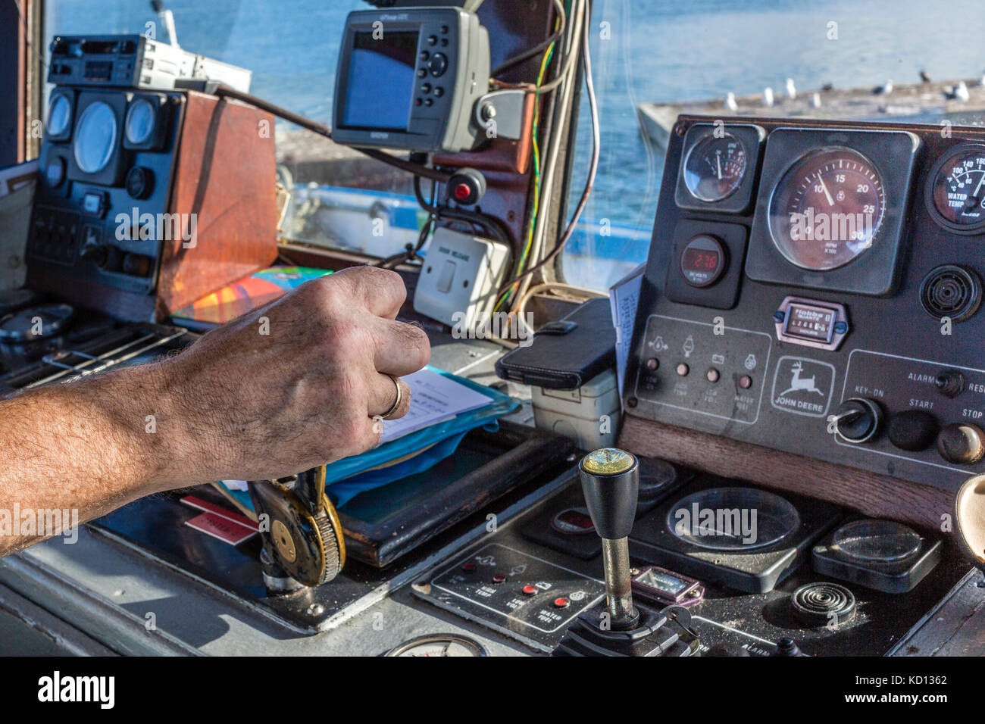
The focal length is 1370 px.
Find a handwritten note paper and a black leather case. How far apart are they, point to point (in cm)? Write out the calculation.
Handwritten note paper: at (433, 403), depth ≈ 118.6 cm
Black leather case: at (565, 350), depth ≈ 118.8 cm
Difference in the image plane ≈ 12.4 cm
Depth difference = 118.8 − 118.6 = 0.2 cm
Distance = √(difference in the image plane² + depth difference²) = √(12.4² + 0.2²) = 12.4 cm
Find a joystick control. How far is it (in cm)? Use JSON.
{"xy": [617, 603], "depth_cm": 89.9}
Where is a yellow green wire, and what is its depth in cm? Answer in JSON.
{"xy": [537, 174], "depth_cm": 149.1}
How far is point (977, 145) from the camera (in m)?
0.990
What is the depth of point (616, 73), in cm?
149.6
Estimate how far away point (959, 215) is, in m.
1.002
